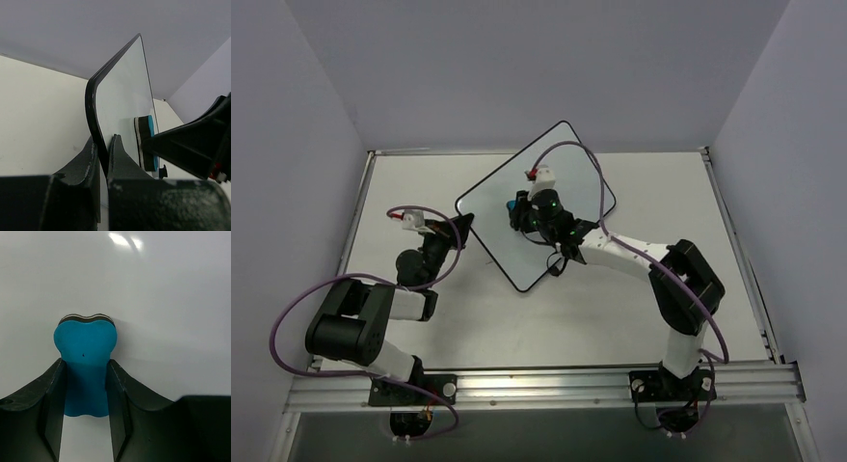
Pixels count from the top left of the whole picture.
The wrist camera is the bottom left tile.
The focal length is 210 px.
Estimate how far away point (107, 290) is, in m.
0.144
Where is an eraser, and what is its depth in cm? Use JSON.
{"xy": [84, 347], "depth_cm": 13.1}
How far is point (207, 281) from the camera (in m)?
0.136
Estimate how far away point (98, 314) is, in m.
0.147
